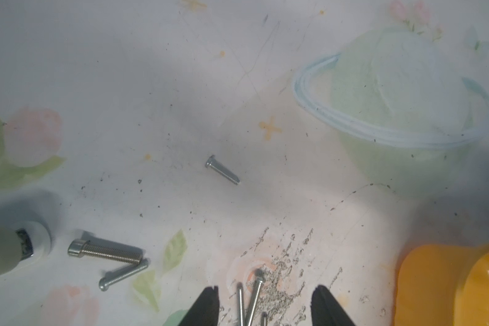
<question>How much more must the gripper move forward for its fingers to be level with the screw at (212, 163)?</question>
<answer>10.8 cm</answer>
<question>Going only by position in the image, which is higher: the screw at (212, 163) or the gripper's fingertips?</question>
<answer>the screw at (212, 163)</answer>
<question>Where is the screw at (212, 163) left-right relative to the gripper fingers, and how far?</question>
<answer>left 4.7 cm</answer>
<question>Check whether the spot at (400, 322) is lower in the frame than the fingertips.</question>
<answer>yes</answer>
